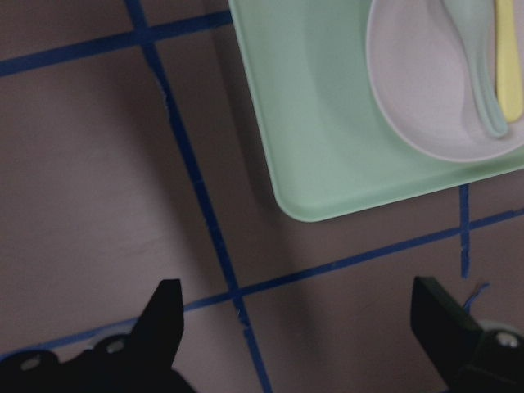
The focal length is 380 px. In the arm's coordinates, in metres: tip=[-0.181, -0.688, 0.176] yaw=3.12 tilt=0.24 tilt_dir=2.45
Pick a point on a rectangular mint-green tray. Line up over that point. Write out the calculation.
Rectangular mint-green tray: at (337, 160)
Where the gripper would land: (246, 169)
Error right in the image ~ 0.080 m
Error up in the image ~ 0.003 m
Image right, in the arm's axes = (cos(yaw), sin(yaw)) = (cos(3.12), sin(3.12)) = (-1.000, 0.022)
Image up, in the arm's axes = (-sin(yaw), cos(yaw)) = (-0.022, -1.000)
Move = error right * image right + error up * image up = 0.080 * (-1.000, 0.022) + 0.003 * (-0.022, -1.000) = (-0.080, -0.001) m
New position = tip + move = (-0.181, -0.688) + (-0.080, -0.001) = (-0.261, -0.689) m
Distance to move = sqrt((-0.080)**2 + (-0.001)**2) = 0.080 m
Lined up before moving (within 0.02 m)? 0.080 >= 0.02, so no
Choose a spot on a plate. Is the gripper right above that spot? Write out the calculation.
Plate: at (417, 65)
Where the gripper would land: (246, 169)
Error right in the image ~ 0.144 m
Error up in the image ~ 0.080 m
Image right, in the arm's axes = (cos(yaw), sin(yaw)) = (cos(3.12), sin(3.12)) = (-1.000, 0.022)
Image up, in the arm's axes = (-sin(yaw), cos(yaw)) = (-0.022, -1.000)
Move = error right * image right + error up * image up = 0.144 * (-1.000, 0.022) + 0.080 * (-0.022, -1.000) = (-0.146, -0.077) m
New position = tip + move = (-0.181, -0.688) + (-0.146, -0.077) = (-0.327, -0.765) m
Distance to move = sqrt((-0.146)**2 + (-0.077)**2) = 0.165 m
Lined up (within 0.02 m)? 0.165 >= 0.02, so no
